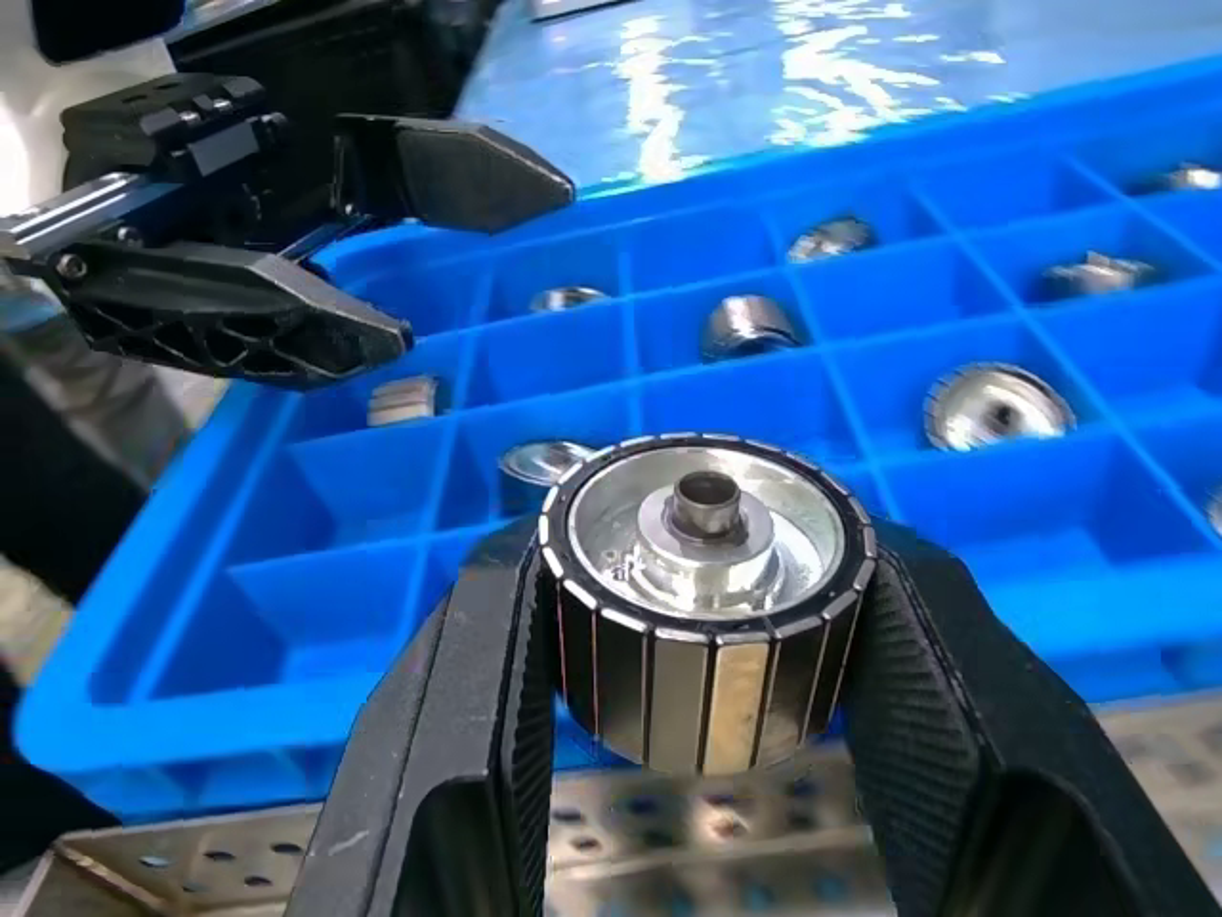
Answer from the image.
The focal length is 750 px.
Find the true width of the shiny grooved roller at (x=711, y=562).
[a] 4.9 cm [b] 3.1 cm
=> [b] 3.1 cm
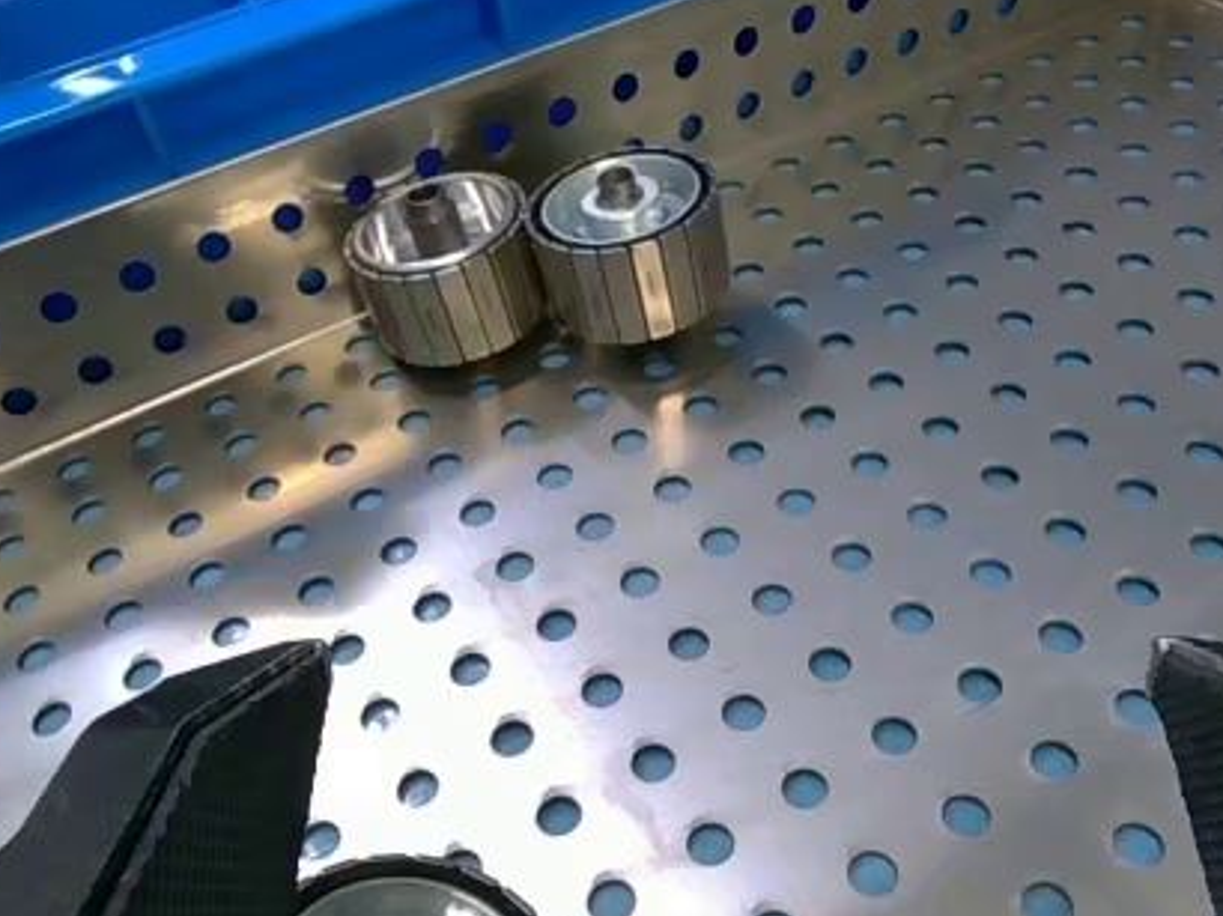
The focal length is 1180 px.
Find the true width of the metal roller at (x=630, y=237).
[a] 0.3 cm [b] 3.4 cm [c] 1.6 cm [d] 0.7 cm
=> [b] 3.4 cm
